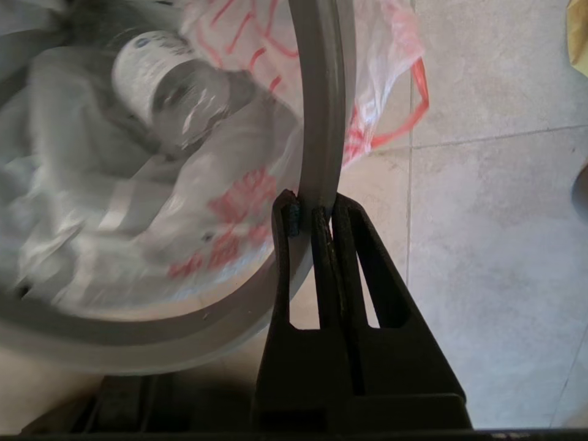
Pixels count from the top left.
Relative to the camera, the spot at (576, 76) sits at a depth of 413 millimeters.
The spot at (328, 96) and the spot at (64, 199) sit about 154 millimeters from each other.
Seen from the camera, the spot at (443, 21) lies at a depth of 379 millimeters.
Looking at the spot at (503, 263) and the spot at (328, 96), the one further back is the spot at (503, 263).
